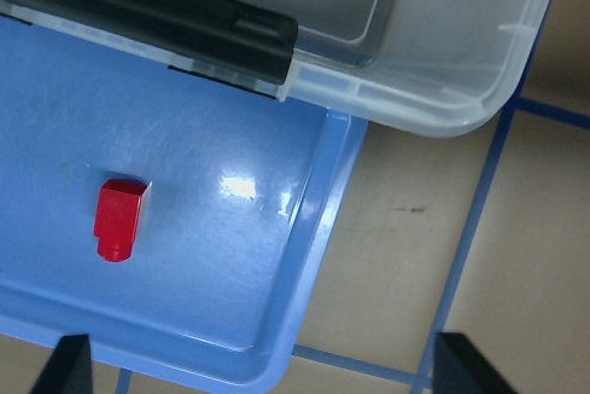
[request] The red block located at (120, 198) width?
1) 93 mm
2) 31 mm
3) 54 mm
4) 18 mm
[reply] 2
